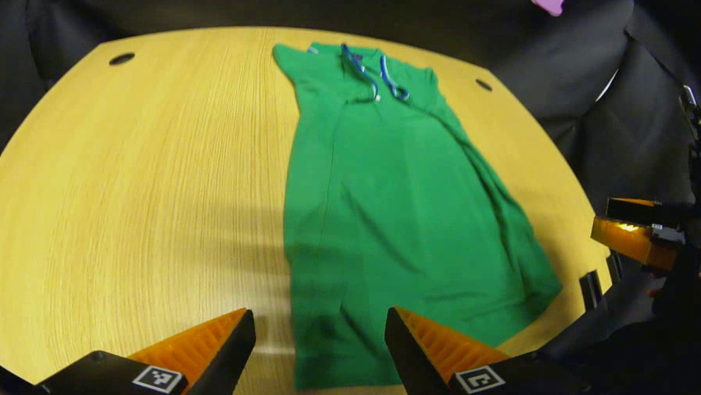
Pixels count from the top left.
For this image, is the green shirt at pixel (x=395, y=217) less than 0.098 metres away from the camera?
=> No
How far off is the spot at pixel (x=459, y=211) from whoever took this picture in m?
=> 0.275 metres
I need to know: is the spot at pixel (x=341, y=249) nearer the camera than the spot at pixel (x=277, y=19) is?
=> Yes
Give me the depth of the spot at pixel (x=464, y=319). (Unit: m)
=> 0.210 metres
